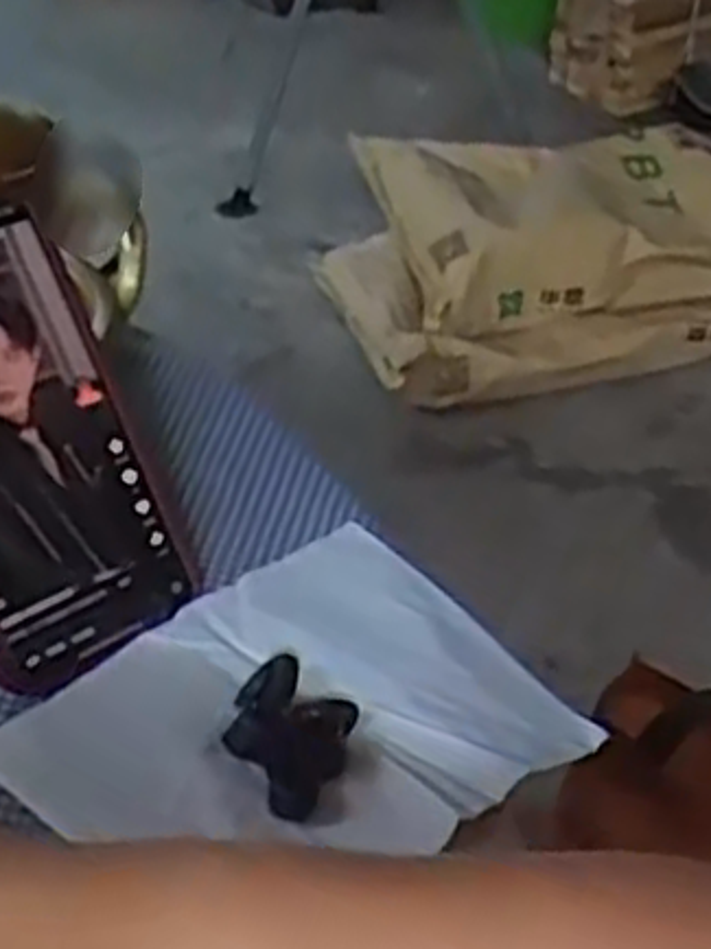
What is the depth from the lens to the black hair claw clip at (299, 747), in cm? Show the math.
Opposite edges: (355, 703), (270, 810)
Actual size across the line of sight ≈ 4.4 cm
Size in pixels = √((355 - 270)² + (810 - 703)²) = 137 px
Focal length ≈ 1360 px
Distance from the camera = focal length · actual size / size in pixels = 1360 · 4.4 / 137 = 43.7 cm
